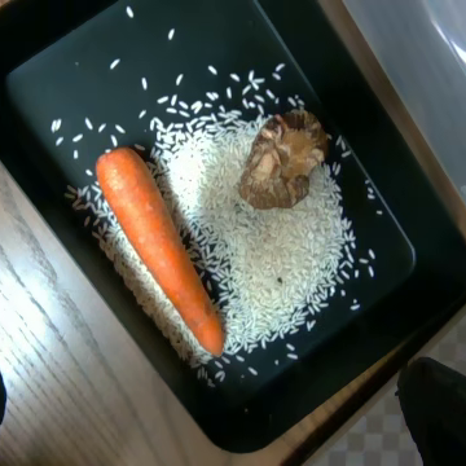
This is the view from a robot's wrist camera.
Q: Suppose the carrot gets bumped rightward in the photo. Does that move it toward the centre?
Options: yes | no
A: yes
Q: If you stood opposite the camera facing the lens, which side is the carrot on, right or left?
Options: right | left
A: right
